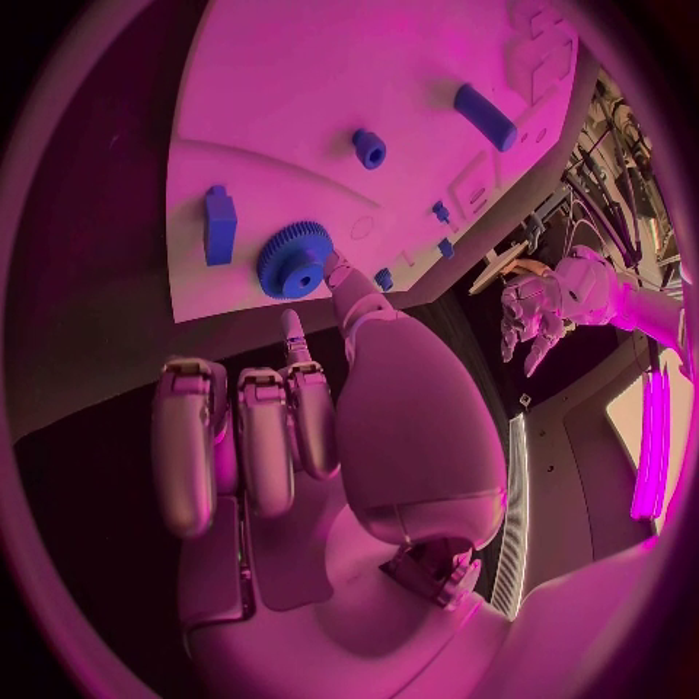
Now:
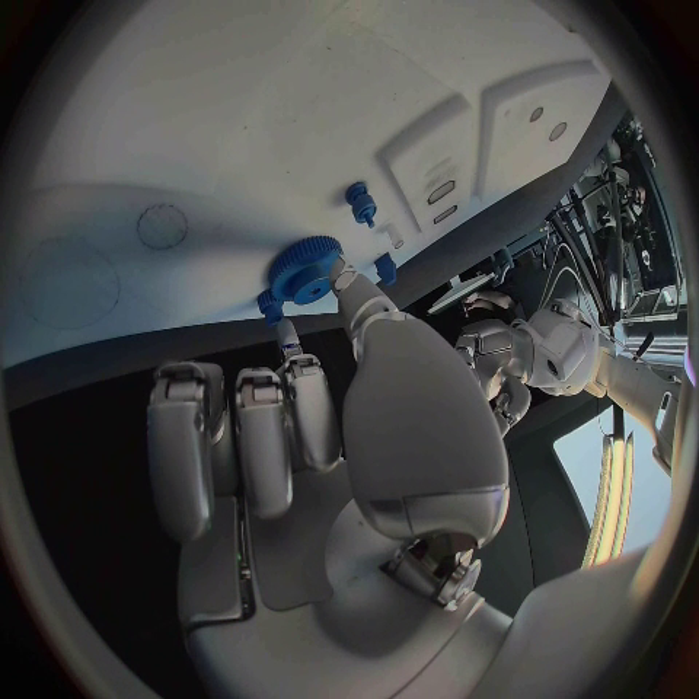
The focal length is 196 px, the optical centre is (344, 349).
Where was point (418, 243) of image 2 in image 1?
[464, 227]
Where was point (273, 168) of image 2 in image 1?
[410, 200]
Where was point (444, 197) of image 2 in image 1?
[479, 197]
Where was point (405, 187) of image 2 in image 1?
[460, 198]
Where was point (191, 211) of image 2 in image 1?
[376, 219]
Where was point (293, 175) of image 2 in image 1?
[416, 202]
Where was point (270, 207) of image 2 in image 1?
[403, 218]
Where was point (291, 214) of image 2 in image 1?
[409, 221]
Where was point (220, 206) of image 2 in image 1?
[387, 217]
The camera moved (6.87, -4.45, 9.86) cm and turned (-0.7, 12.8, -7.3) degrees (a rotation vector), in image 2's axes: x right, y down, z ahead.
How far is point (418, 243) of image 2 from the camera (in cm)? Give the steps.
Same point in image 1: (464, 227)
Lens distortion: too large to triangulate
Estimated depth: about 20.3 cm
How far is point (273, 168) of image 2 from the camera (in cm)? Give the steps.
Same point in image 1: (410, 200)
Lens distortion: too large to triangulate
Estimated depth: about 6.5 cm
